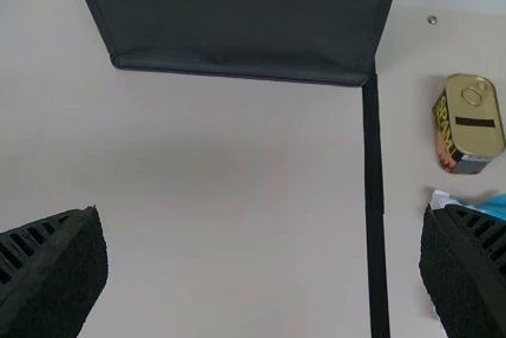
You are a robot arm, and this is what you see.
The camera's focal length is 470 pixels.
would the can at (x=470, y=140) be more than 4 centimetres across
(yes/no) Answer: Yes.
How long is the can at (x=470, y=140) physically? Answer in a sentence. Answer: The true length of the can at (x=470, y=140), not its pixel size, is 10.7 centimetres.
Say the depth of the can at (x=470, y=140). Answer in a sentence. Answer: The can at (x=470, y=140) has a depth from the camera of 46.2 centimetres.
